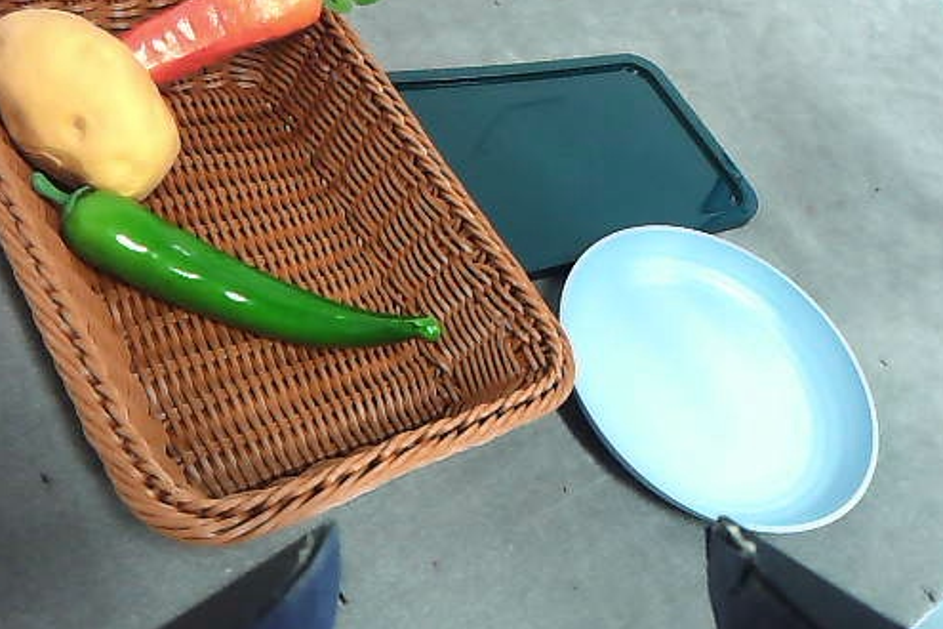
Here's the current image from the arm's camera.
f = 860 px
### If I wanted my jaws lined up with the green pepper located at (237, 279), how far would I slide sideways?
Approximately 12.3 centimeters left.

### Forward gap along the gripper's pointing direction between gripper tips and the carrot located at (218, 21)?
33.0 centimeters ahead.

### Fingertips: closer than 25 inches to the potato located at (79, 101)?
Yes

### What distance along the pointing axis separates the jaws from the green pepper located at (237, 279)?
About 24.4 centimeters.

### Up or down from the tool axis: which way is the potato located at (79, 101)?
It's up.

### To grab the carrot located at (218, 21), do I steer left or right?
From what I can see, left.

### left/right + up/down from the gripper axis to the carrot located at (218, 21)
You'd move 14.6 centimeters left and 8.4 centimeters up.

